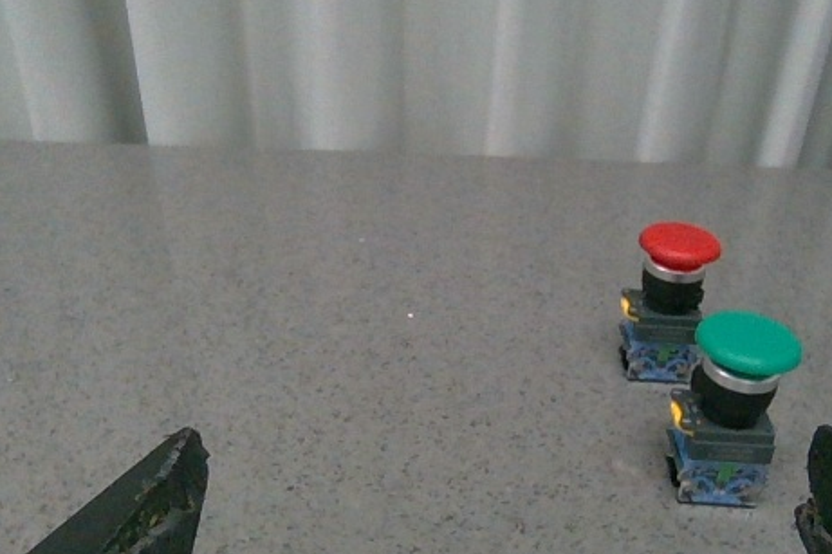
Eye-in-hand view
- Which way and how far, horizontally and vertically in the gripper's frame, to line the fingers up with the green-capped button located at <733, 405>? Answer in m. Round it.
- 0.11 m to the right and 0.11 m down
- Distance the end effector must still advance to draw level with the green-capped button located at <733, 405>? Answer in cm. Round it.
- 14 cm
